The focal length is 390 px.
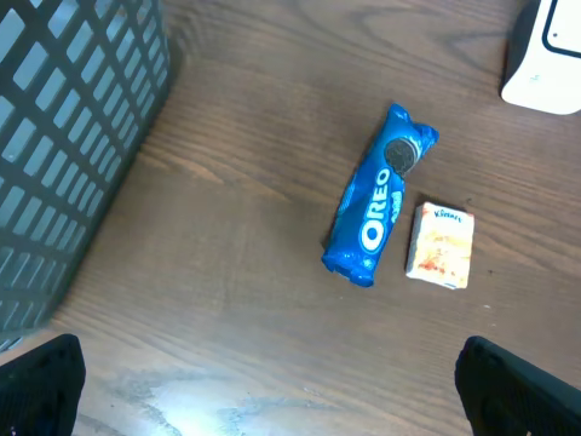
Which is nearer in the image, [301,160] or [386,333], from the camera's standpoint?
[386,333]

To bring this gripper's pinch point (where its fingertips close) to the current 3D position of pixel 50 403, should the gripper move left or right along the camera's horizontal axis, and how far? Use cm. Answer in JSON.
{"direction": "left", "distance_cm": 4.6}

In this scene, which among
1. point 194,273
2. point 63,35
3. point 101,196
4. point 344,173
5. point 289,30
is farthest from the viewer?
point 289,30

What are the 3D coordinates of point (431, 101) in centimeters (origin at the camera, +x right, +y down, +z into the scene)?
(16.2, -13.4, 46.2)

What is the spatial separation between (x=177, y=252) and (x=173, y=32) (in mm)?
273

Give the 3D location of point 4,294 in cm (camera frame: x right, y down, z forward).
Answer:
(-20.3, 5.5, 26.5)

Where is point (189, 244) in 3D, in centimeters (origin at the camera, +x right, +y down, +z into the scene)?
(-10.5, 2.7, 40.1)

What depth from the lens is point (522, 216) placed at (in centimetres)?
42.9

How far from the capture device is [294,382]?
37.1 cm

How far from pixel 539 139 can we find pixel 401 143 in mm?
174

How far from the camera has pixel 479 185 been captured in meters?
0.44

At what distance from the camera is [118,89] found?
12.29 inches

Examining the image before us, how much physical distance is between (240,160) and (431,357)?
278mm

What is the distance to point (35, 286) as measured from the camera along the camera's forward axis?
1.004ft

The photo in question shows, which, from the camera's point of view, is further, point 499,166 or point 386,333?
point 499,166

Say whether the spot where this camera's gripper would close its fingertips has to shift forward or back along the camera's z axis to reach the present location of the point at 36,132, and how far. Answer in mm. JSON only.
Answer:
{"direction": "forward", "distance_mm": 136}

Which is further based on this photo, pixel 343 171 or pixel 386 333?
pixel 343 171

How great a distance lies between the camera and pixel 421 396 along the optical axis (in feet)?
1.23

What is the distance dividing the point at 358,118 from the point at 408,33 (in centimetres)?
13.5

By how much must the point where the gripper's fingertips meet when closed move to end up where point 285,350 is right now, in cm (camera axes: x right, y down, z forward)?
(0.1, 9.4, 28.3)

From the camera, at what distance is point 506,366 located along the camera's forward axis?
0.262 feet

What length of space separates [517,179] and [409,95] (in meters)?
0.15

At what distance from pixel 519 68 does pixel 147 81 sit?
0.38m

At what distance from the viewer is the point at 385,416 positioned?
36.7cm

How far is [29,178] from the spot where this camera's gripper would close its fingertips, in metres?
0.23

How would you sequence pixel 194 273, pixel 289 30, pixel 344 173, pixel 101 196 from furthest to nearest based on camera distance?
pixel 289 30
pixel 344 173
pixel 194 273
pixel 101 196

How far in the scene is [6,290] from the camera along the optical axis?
0.872 feet
